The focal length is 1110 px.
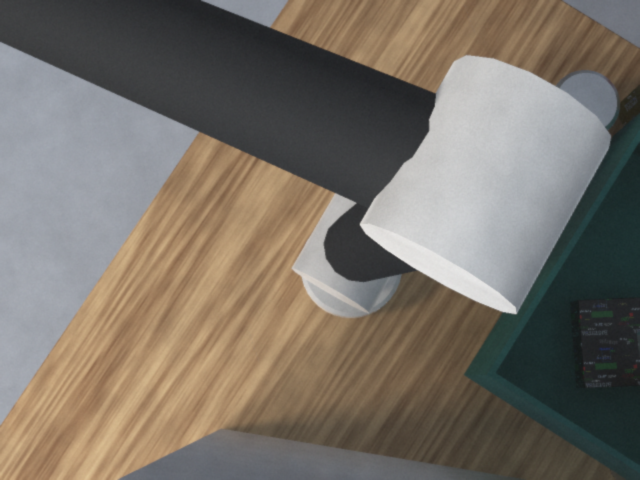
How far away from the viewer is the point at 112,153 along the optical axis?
1804 millimetres

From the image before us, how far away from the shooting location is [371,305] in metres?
0.965

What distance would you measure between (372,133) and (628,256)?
0.738 m

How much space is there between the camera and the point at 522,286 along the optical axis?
46.9 cm

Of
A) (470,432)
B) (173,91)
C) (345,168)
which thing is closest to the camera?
(345,168)

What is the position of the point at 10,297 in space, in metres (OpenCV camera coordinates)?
(-0.497, 0.092, 1.776)

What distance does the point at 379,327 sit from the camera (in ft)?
3.784

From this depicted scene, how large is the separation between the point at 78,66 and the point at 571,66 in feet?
2.447

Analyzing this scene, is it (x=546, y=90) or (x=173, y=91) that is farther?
(x=173, y=91)

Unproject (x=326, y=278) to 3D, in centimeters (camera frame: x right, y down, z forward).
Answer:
(0.6, 3.3, 93.8)

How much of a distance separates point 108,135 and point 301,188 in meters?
0.724

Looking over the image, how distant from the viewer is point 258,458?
0.857 metres

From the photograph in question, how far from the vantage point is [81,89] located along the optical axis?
1817mm

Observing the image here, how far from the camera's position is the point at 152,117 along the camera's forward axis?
1.810m

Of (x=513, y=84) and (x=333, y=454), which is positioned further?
(x=333, y=454)

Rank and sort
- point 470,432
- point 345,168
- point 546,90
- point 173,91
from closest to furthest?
1. point 546,90
2. point 345,168
3. point 173,91
4. point 470,432

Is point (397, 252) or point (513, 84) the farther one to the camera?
point (397, 252)

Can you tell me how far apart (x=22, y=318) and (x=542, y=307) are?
3.098 ft

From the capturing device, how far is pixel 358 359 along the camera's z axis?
114.9 cm

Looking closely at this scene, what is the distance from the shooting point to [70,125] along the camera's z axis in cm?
181.0

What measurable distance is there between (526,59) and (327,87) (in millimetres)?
735

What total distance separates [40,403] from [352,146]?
2.478 feet

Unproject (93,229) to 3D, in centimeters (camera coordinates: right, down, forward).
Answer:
(-36.6, -1.7, 178.9)
